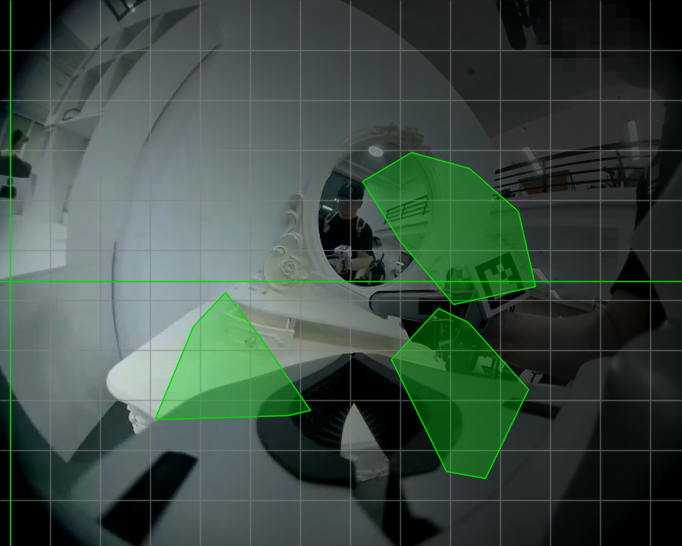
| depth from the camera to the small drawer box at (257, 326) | 0.346 m |
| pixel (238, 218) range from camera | 0.496 m |
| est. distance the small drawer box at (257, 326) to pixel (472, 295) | 0.391 m |
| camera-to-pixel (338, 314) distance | 0.548 m |
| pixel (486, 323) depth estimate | 0.147 m |
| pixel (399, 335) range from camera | 0.535 m |
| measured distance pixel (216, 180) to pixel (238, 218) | 0.168 m |
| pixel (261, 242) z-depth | 0.513 m |
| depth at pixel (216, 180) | 0.464 m |
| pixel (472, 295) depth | 0.154 m |
